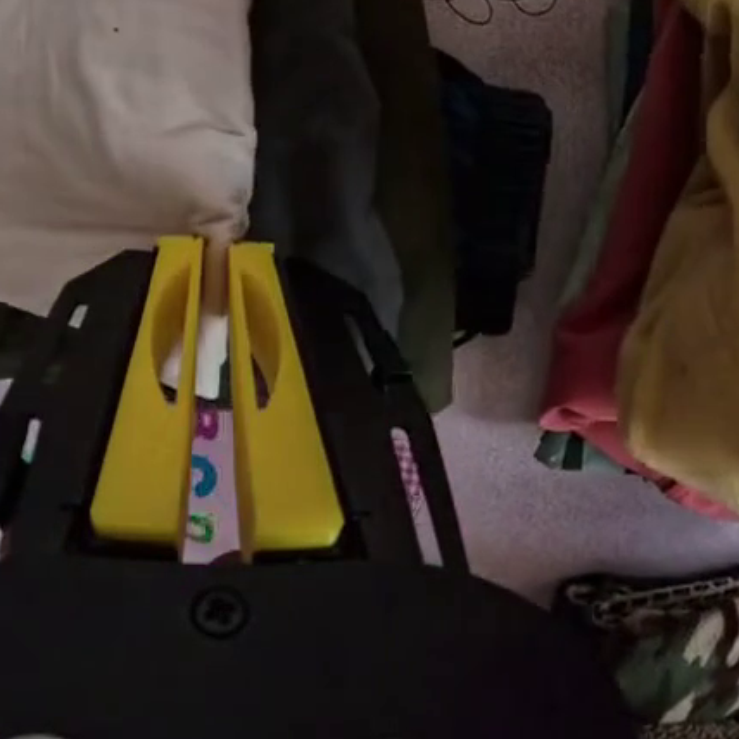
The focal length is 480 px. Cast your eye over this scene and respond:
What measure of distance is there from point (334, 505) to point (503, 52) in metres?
0.315

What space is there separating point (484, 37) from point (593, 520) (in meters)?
0.383

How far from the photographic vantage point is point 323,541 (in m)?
0.069

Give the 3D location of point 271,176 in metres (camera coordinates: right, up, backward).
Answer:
(-0.032, 0.066, -0.156)

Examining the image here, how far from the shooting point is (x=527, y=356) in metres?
0.360

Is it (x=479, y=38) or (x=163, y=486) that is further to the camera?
(x=479, y=38)

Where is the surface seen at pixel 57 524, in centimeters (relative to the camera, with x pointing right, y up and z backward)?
(-3.9, -2.3, -5.6)

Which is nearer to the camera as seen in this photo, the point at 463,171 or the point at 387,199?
the point at 387,199

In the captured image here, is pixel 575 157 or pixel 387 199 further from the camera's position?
pixel 575 157

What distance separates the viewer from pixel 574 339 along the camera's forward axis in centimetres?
25.6

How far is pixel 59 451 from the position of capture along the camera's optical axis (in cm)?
6.2

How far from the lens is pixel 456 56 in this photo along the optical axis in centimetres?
28.0

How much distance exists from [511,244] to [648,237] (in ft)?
0.278

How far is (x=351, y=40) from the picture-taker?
0.502ft

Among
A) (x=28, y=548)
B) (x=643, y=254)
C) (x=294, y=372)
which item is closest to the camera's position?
(x=28, y=548)

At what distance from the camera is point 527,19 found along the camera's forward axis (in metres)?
0.265

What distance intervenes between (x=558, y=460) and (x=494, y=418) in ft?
0.223

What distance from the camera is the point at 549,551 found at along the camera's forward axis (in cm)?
42.5

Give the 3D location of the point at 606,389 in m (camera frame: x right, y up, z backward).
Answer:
(0.114, -0.015, -0.229)

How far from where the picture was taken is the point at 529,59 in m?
0.276

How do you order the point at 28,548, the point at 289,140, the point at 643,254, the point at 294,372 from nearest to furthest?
the point at 28,548 → the point at 294,372 → the point at 289,140 → the point at 643,254

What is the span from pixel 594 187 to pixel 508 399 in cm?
16.1

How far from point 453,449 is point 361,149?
0.922ft
